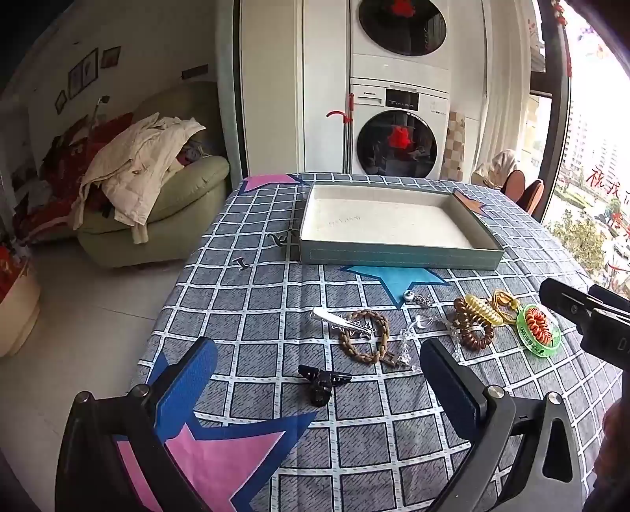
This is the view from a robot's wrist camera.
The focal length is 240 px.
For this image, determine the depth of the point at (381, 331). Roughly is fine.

Estimated at 0.23 meters.

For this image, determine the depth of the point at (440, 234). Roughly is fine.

Estimated at 0.36 meters.

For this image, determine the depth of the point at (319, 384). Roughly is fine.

Estimated at 0.17 meters.

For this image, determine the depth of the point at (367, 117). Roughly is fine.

Estimated at 1.16 meters.

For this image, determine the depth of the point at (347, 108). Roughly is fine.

Estimated at 1.04 meters.

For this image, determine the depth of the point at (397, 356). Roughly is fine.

Estimated at 0.20 meters.

